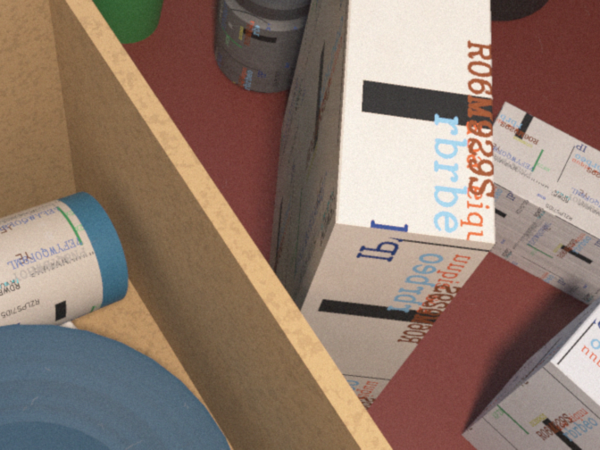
What is the depth value of the point at [515, 139]? Approx. 602 mm
Depth estimate for the box at [385, 175], please. Approx. 334 mm
nearer the camera? the point at [497, 140] or the point at [579, 348] The point at [579, 348]
Compute the depth difference, the point at [463, 315] minus the point at [45, 237]. Approx. 144 mm
